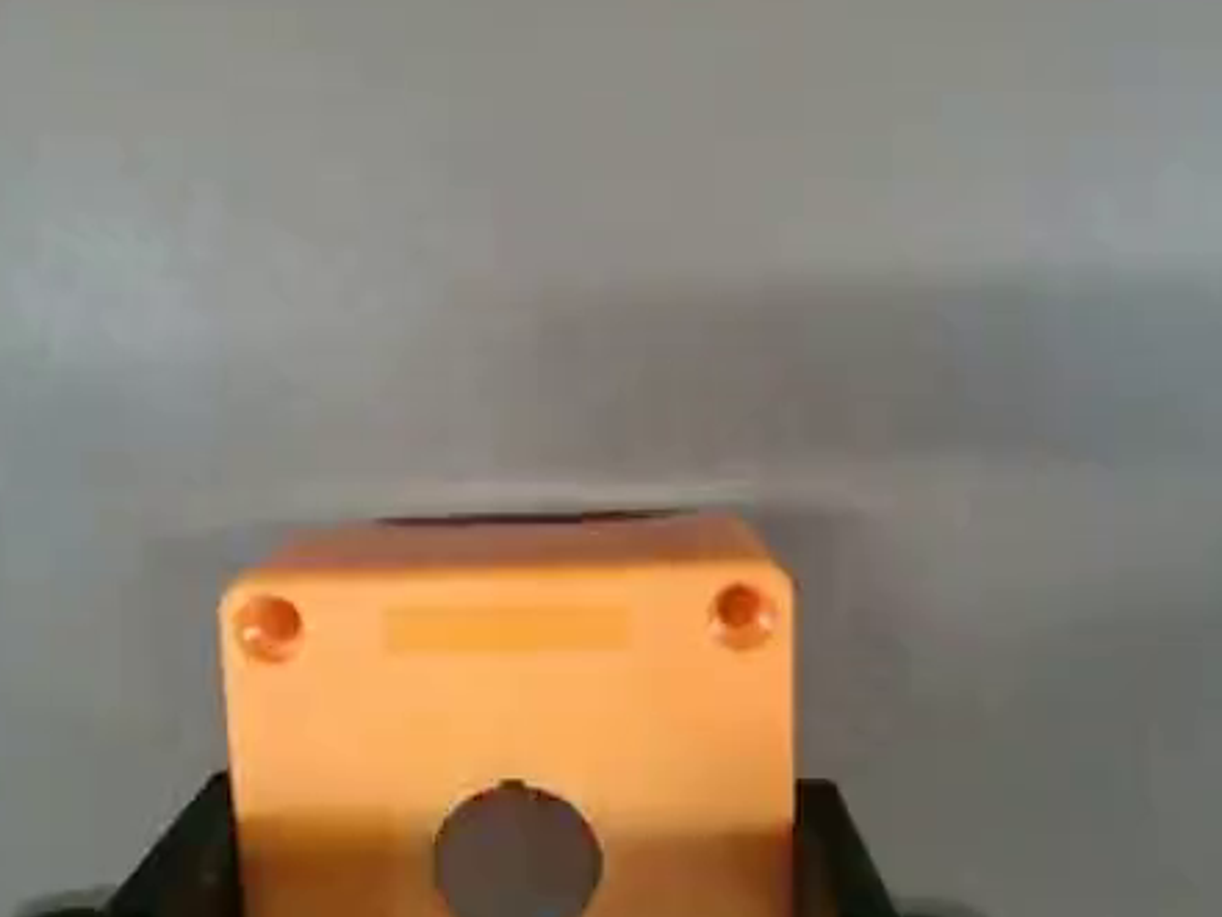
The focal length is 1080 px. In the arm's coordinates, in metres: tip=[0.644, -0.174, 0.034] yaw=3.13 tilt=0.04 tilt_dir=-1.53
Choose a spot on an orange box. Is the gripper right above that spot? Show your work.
Orange box: pixel (516, 724)
Where the gripper would land: (529, 809)
Gap right in the picture ≈ 0.001 m
Gap up in the picture ≈ 0.021 m
Picture right, in the arm's axes = (cos(yaw), sin(yaw)) = (cos(3.13), sin(3.13)) = (-1.000, 0.012)
Picture up, in the arm's axes = (-sin(yaw), cos(yaw)) = (-0.012, -1.000)
Move = gap right × picture right + gap up × picture up = 0.001 × (-1.000, 0.012) + 0.021 × (-0.012, -1.000) = (-0.001, -0.021) m
Goal = tip + move = (0.644, -0.174) + (-0.001, -0.021) = (0.643, -0.195) m
Length of the move = √((-0.001)² + (-0.021)²) = 0.021 m
Lined up (within 0.02 m)? 0.021 ≥ 0.02, so no
